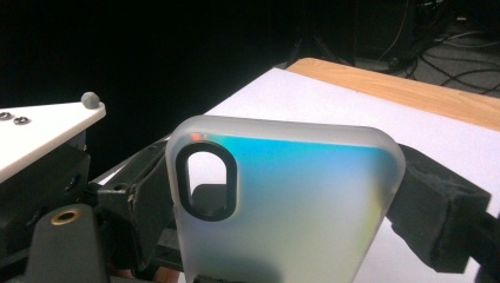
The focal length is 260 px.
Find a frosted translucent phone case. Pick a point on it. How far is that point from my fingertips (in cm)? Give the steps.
Where the fingertips would meet: at (269, 155), depth ≈ 11.2 cm
Frosted translucent phone case: at (315, 173), depth ≈ 7.2 cm
Forward = object depth - fingertip depth = 7.2 - 11.2 = -4.0 cm
Right of the fingertips ≈ 1.0 cm
Down from the fingertips ≈ 0.3 cm
Straight-line distance = sqrt(forward^2 + right^2 + down^2) = sqrt((-4.0)^2 + 1.0^2 + 0.3^2) = 4.1 cm
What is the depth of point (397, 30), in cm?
131.6
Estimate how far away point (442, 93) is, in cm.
40.1
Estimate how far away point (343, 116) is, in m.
0.390
